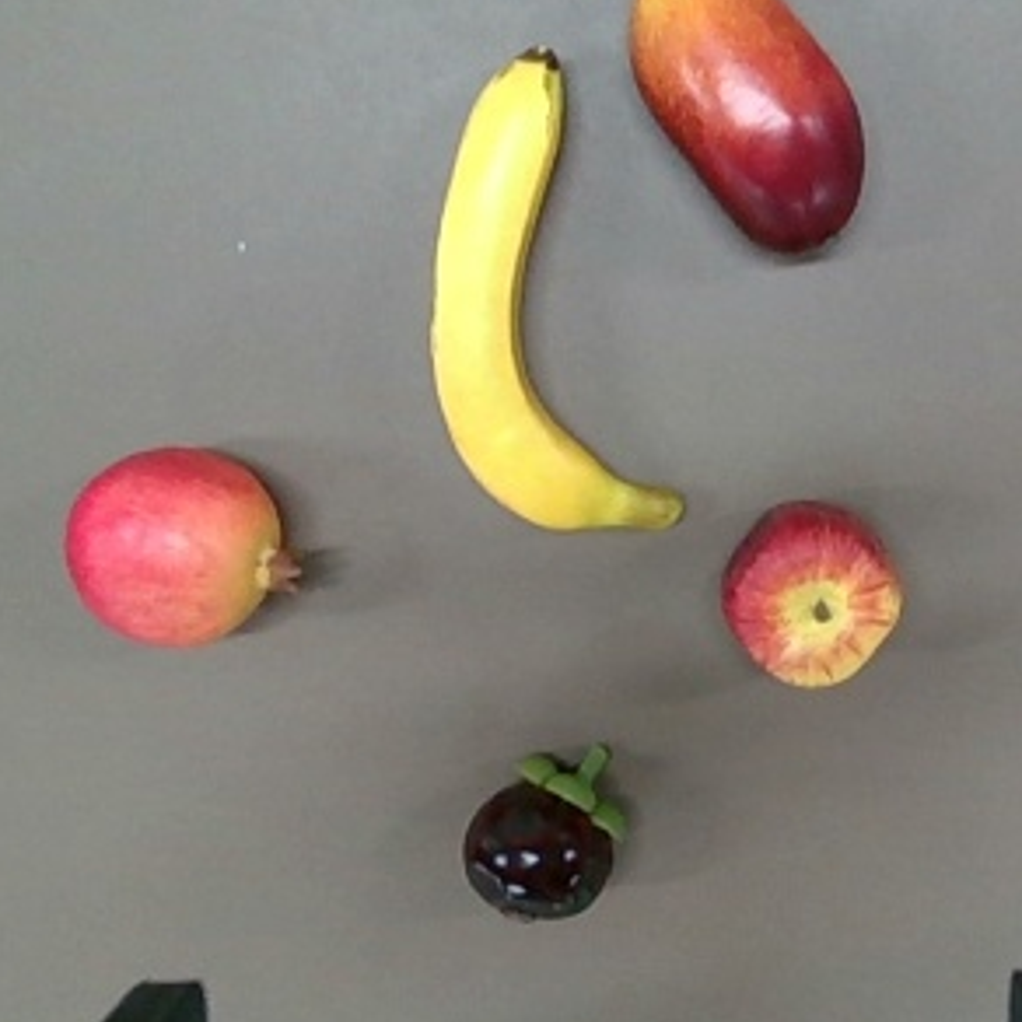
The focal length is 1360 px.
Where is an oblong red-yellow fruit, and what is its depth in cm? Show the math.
Location: (736, 78)
Opposite edges: (675, 146), (814, 39)
Apparent size = sqrt((814 - 675)^2 + (146 - 39)^2) = 175 px
Real size ≈ 6.2 cm
Distance = focal length * real size / apparent size = 1360 * 6.2 / 175 = 48.2 cm
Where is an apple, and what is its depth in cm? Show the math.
Location: (813, 593)
Opposite edges: (750, 531), (871, 653)
Apparent size = sqrt((871 - 750)^2 + (653 - 531)^2) = 172 px
Real size ≈ 6.5 cm
Distance = focal length * real size / apparent size = 1360 * 6.5 / 172 = 51.4 cm
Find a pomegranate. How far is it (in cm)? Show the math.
Location: (176, 551)
Opposite edges: (73, 585), (273, 510)
Apparent size = sqrt((273 - 73)^2 + (585 - 510)^2) = 214 px
Real size ≈ 7.7 cm
Distance = focal length * real size / apparent size = 1360 * 7.7 / 214 = 48.9 cm
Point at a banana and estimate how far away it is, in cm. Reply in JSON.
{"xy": [526, 460], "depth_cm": 52.9}
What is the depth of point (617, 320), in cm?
54.8
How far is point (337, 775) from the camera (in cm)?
59.0
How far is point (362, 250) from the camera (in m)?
0.541
